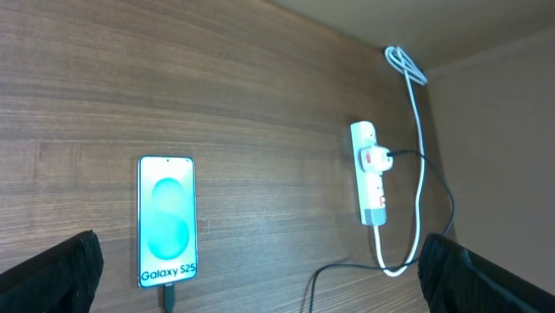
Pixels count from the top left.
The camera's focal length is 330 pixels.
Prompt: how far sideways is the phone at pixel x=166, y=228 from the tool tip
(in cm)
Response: 11.5 centimetres left.

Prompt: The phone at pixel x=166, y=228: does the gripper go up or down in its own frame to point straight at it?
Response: Down.

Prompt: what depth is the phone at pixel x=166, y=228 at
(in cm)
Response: 38.2 centimetres.

